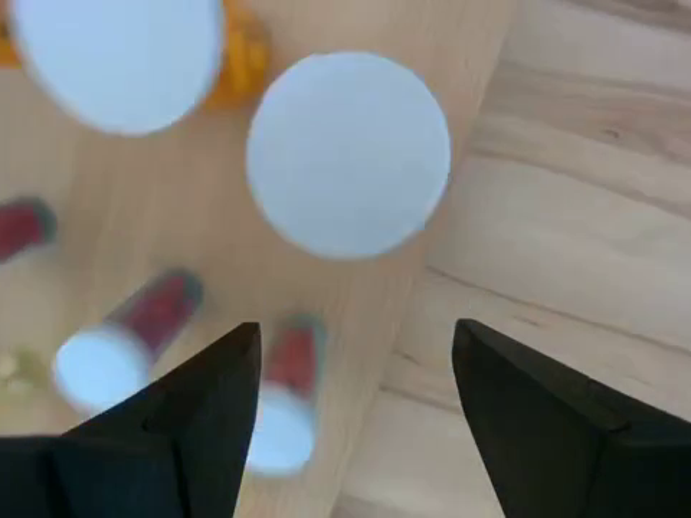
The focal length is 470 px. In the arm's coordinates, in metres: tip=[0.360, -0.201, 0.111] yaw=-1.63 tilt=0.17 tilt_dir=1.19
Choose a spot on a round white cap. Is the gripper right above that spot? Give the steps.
Round white cap: pixel (282, 446)
Spot straight below the gripper: (372, 253)
Offset right in the picture: about -0.022 m
Offset up in the picture: about -0.040 m
Picture right, in the arm's axes = (cos(yaw), sin(yaw)) = (cos(-1.63), sin(-1.63)) = (-0.059, -0.998)
Picture up, in the arm's axes = (-sin(yaw), cos(yaw)) = (0.998, -0.059)
Move = offset right * picture right + offset up * picture up = -0.022 * (-0.059, -0.998) + (-0.040) * (0.998, -0.059) = (-0.039, 0.024) m
Goal = tip + move = (0.360, -0.201) + (-0.039, 0.024) = (0.321, -0.177) m
Distance to move = sqrt((-0.039)^2 + 0.024^2) = 0.046 m
Lined up (within 0.02 m)? 0.046 >= 0.02, so no
